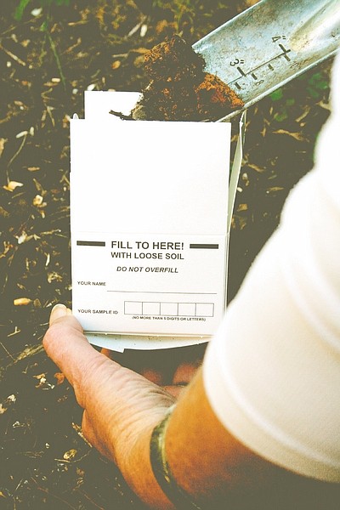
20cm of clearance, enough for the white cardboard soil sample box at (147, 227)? yes
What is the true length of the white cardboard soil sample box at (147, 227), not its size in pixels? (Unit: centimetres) 14.9cm
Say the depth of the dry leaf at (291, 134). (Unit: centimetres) 60.7cm
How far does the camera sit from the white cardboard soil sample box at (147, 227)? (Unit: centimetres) 47.5cm
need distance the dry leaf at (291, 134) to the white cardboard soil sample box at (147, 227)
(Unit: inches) 7.2in
